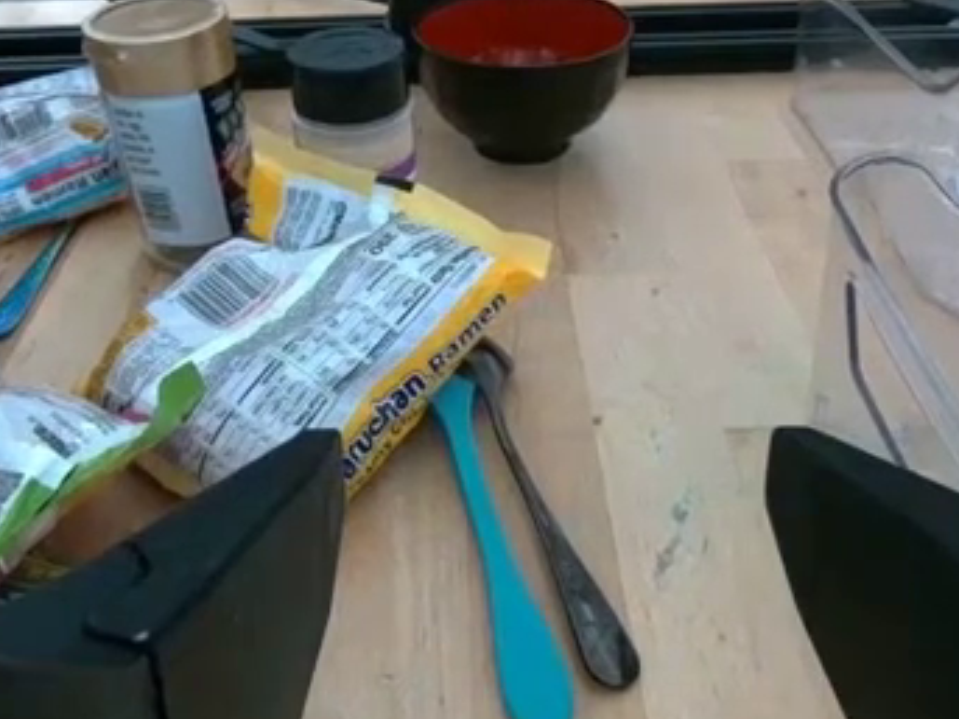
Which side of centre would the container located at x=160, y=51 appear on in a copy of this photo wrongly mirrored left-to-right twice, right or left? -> left
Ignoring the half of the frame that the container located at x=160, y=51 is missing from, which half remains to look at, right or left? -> left
